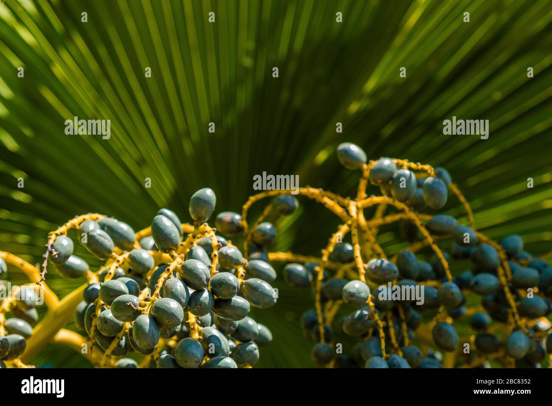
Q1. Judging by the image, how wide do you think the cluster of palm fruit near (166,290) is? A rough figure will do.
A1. roughly 0.12 m

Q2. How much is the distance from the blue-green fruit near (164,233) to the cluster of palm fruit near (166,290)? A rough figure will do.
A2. roughly 0.04 m

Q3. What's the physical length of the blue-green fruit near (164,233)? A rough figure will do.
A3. roughly 0.02 m

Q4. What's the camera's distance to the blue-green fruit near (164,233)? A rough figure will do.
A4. roughly 0.44 m

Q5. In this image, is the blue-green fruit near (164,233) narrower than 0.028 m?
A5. yes

